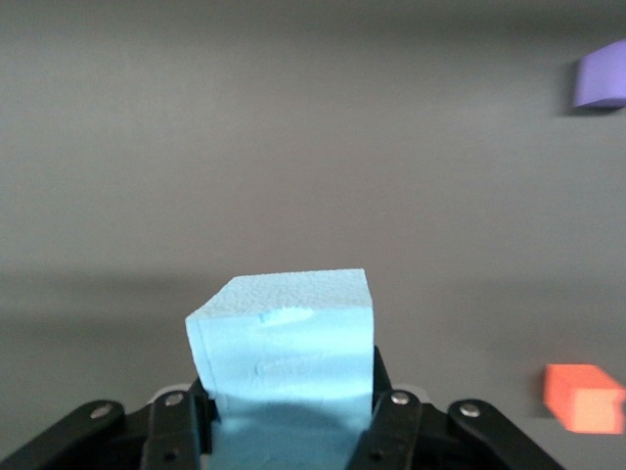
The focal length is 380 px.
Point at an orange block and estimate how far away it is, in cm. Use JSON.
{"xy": [584, 398], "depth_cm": 47.8}
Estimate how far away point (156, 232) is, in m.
0.542
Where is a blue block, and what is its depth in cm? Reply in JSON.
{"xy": [285, 344], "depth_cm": 11.6}
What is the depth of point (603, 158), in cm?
48.2
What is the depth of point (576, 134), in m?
0.480
